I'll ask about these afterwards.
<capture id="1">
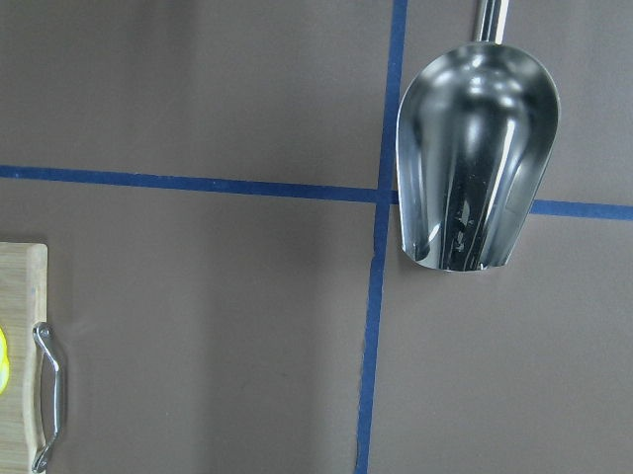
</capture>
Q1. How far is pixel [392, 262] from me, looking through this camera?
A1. 0.333 metres.

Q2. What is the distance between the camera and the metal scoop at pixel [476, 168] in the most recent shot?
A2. 0.294 metres.

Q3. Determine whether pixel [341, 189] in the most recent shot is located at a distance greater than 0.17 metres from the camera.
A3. Yep.

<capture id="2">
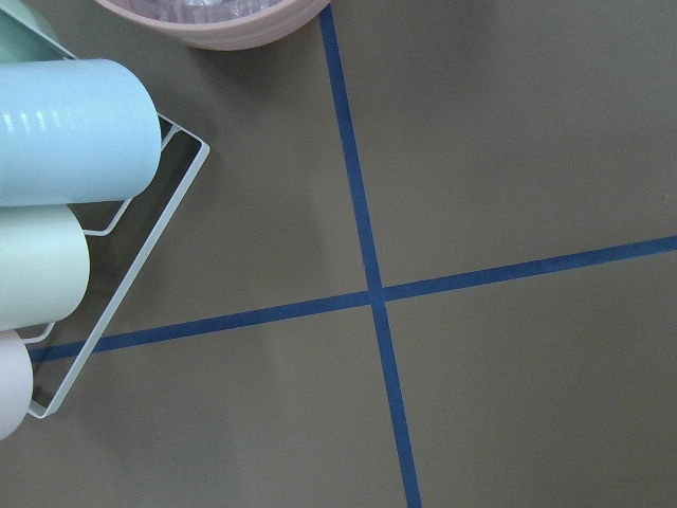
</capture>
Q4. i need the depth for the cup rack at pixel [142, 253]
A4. 0.352 metres.

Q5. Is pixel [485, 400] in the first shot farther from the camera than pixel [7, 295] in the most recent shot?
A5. Yep.

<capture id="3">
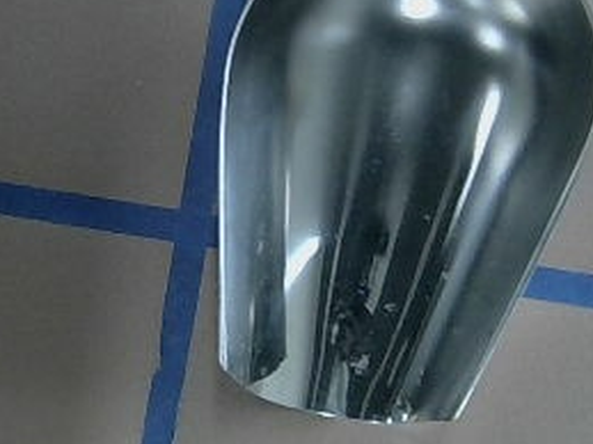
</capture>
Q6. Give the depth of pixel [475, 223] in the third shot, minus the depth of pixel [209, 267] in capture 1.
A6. -0.052 metres.

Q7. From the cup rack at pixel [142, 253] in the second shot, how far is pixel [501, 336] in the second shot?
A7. 0.260 metres.

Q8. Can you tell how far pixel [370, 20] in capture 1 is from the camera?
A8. 0.328 metres.

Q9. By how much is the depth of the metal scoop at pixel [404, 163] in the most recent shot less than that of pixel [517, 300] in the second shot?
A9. 0.046 metres.

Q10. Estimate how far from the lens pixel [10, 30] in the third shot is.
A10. 0.317 metres.

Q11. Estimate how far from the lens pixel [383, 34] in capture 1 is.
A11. 0.327 metres.

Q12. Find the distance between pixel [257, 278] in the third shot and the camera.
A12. 0.307 metres.

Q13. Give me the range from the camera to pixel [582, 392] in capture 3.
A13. 0.331 metres.

